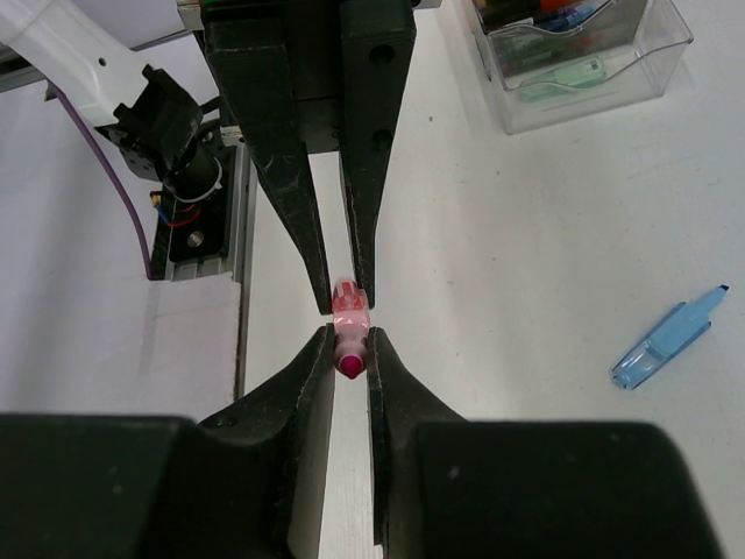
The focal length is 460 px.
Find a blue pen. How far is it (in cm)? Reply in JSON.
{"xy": [687, 320], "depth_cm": 34.5}
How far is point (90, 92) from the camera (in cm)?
37.8
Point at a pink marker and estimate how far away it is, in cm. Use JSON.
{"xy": [350, 308], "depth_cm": 16.1}
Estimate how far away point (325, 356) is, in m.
0.12
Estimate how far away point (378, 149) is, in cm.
16.6
